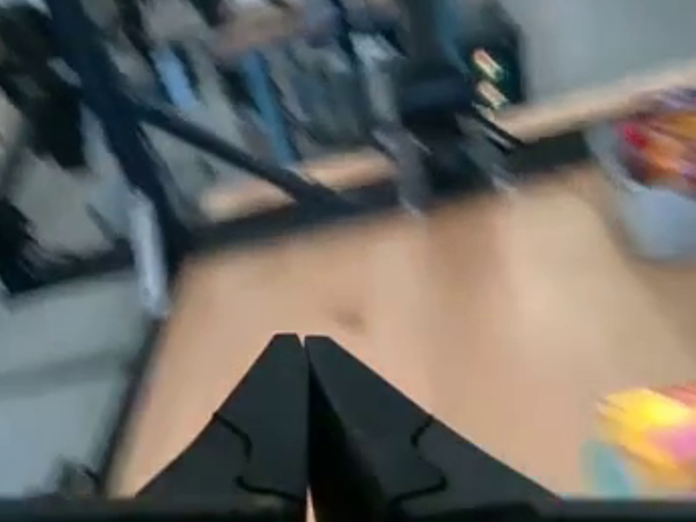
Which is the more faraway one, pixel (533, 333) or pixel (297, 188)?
pixel (297, 188)
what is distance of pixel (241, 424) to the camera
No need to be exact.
73 millimeters
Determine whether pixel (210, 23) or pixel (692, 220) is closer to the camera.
pixel (692, 220)
